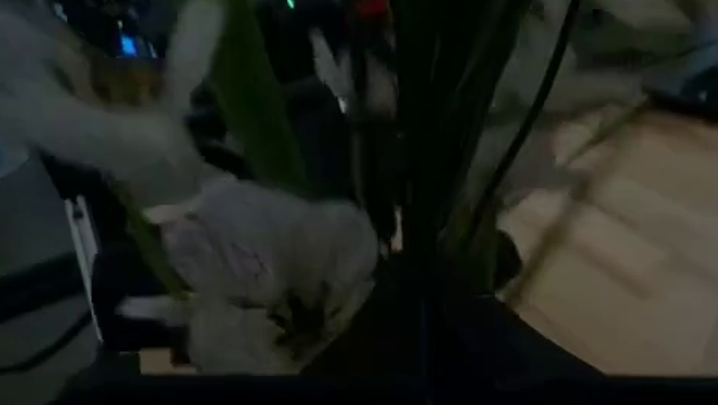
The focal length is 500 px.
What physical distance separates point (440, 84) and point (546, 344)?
0.170 feet

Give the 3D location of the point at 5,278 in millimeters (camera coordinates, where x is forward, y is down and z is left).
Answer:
(581, 88, 406)

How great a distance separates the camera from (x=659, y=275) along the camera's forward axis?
0.392 metres

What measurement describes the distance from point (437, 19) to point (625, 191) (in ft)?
1.628

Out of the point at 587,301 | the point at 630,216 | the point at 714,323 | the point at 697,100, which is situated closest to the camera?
the point at 714,323

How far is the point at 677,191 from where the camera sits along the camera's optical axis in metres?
0.489

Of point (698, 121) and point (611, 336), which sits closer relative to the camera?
point (611, 336)

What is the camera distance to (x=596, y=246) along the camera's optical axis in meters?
0.439

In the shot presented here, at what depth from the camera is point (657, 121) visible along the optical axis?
636mm

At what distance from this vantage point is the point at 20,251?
2596 millimetres

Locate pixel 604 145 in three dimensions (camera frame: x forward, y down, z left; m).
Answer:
(0.609, -0.071, -0.308)

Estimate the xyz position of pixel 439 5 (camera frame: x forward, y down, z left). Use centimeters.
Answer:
(9.0, -3.6, -1.5)

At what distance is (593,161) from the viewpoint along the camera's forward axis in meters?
0.579

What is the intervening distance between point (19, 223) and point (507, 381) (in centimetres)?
349.0

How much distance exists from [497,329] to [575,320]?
0.342 metres

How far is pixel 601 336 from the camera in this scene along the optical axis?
0.351 meters

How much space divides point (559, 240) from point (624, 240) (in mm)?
55

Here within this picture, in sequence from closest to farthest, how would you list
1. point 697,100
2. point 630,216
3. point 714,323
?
point 714,323 → point 630,216 → point 697,100

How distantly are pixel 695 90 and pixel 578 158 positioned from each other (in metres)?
0.220

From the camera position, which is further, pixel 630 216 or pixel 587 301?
pixel 630 216

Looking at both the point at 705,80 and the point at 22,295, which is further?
the point at 705,80

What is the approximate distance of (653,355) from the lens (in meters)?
0.327

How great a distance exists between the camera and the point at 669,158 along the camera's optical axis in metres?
0.549
